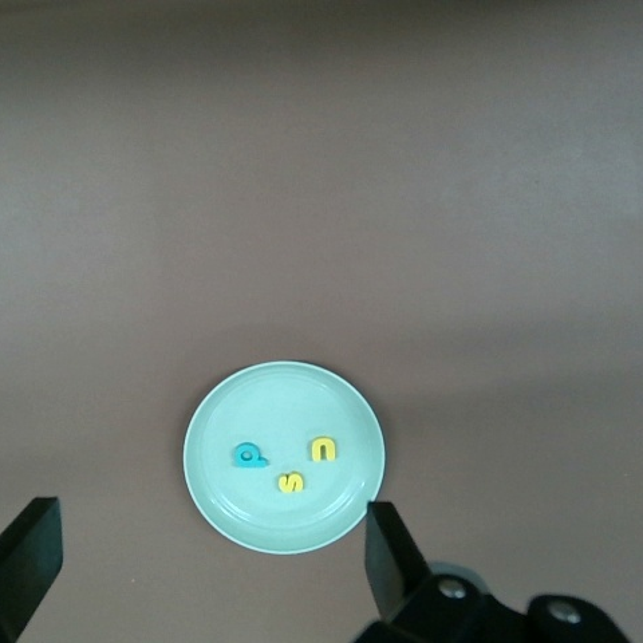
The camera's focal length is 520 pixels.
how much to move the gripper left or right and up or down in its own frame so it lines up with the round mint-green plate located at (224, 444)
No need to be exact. left by 1 centimeter / down by 10 centimeters
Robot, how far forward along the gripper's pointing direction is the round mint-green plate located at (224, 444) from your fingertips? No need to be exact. 35 centimeters
